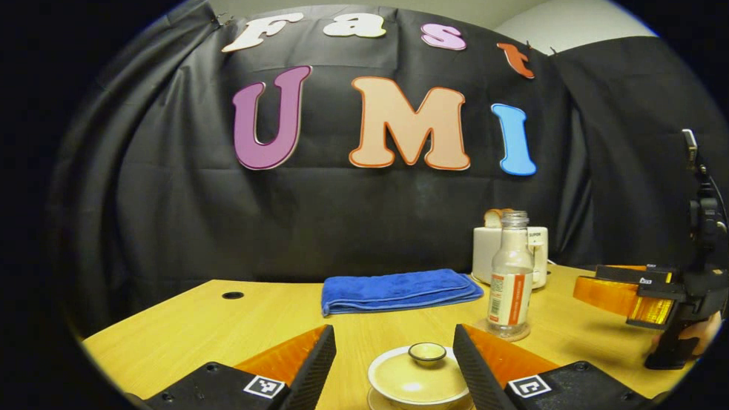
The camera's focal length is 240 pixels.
Is the point at [383, 329] less than 6 in away from where the picture was taken? no
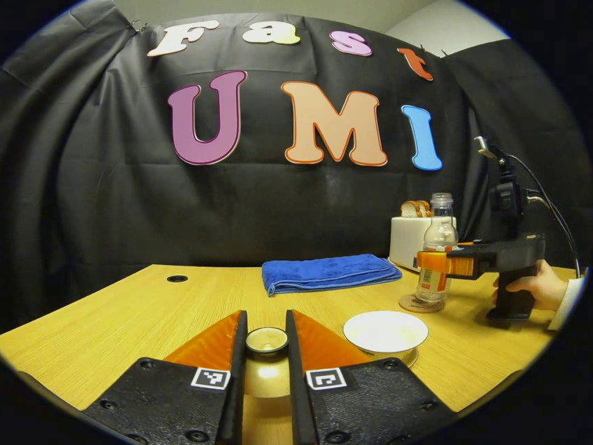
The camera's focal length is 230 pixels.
Is the point at [161, 175] less than 10 in away from where the picture was taken? no
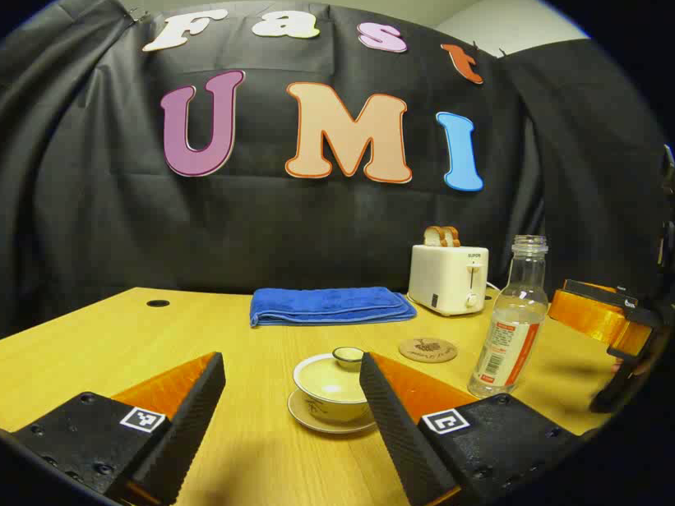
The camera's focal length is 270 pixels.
Is the coaster at [427, 349] less than 20 in away from where the picture was taken? yes
